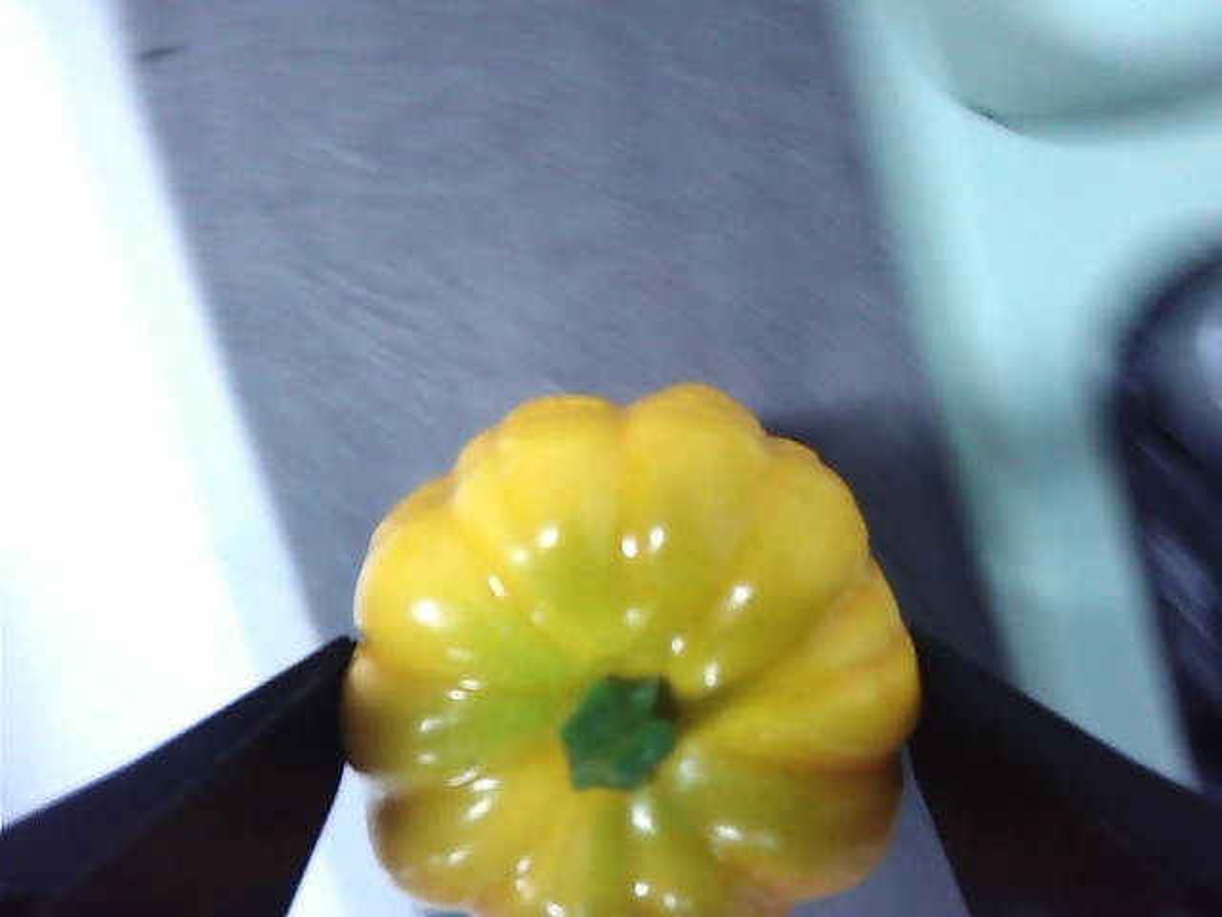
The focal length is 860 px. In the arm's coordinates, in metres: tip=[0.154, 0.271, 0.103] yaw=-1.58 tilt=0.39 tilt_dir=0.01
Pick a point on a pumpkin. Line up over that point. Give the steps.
Pumpkin: pixel (632, 652)
Going straight down, the gripper lands at: (632, 662)
Error right in the picture ≈ 0.000 m
Error up in the picture ≈ 0.008 m
Picture right, in the arm's axes = (cos(yaw), sin(yaw)) = (cos(-1.58), sin(-1.58)) = (-0.009, -1.000)
Picture up, in the arm's axes = (-sin(yaw), cos(yaw)) = (1.000, -0.009)
Move = error right × picture right + error up × picture up = 0.000 × (-0.009, -1.000) + 0.008 × (1.000, -0.009) = (0.008, 0.000) m
Goal = tip + move = (0.154, 0.271) + (0.008, 0.000) = (0.162, 0.271) m
Length of the move = √(0.008² + 0.000²) = 0.008 m
Lined up before the move (within 0.02 m)? 0.008 < 0.02, so yes
